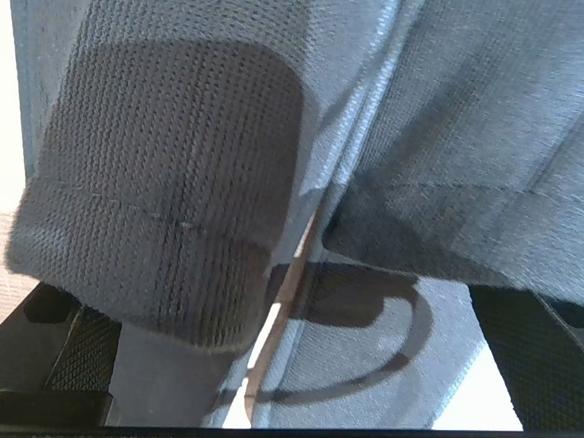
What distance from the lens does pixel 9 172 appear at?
0.123 metres

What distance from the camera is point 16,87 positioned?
11.3 cm

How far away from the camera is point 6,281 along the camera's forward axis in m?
0.138

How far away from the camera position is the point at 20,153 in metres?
0.121

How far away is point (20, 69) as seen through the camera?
0.363 feet
